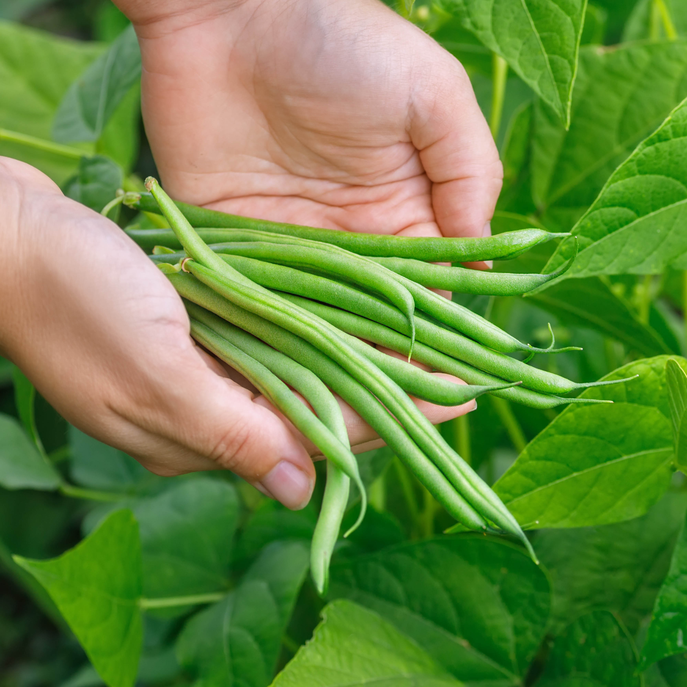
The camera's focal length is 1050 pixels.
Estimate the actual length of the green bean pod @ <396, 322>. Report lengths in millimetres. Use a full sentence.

Along its longest axis, the green bean pod @ <396, 322> measures 143 millimeters.

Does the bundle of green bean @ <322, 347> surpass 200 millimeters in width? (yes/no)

No

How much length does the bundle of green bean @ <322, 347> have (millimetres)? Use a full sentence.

End to end, the bundle of green bean @ <322, 347> spans about 158 millimeters.

